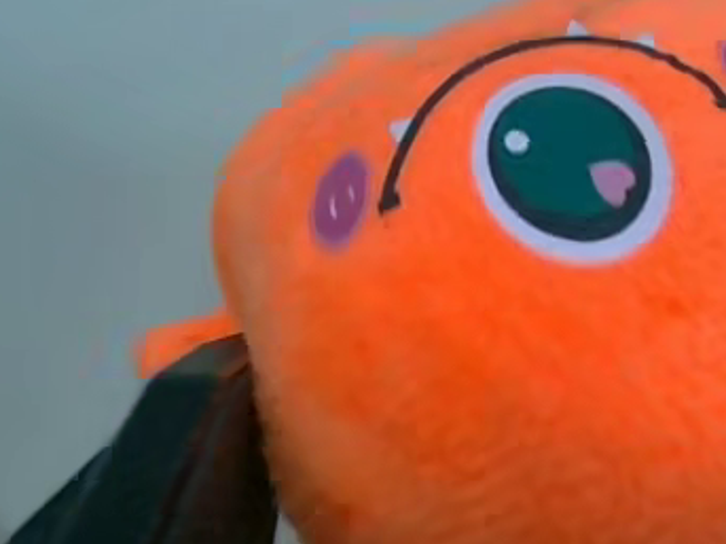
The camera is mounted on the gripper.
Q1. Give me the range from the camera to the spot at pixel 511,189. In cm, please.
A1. 7.4 centimeters

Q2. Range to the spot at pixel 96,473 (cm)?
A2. 7.0 centimeters

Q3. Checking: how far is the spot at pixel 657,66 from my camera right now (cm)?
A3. 7.9 centimeters

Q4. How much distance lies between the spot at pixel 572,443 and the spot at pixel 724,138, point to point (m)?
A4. 0.033 meters

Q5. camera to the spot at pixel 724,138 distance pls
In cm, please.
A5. 7.4 centimeters

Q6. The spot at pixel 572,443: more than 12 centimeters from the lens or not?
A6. no

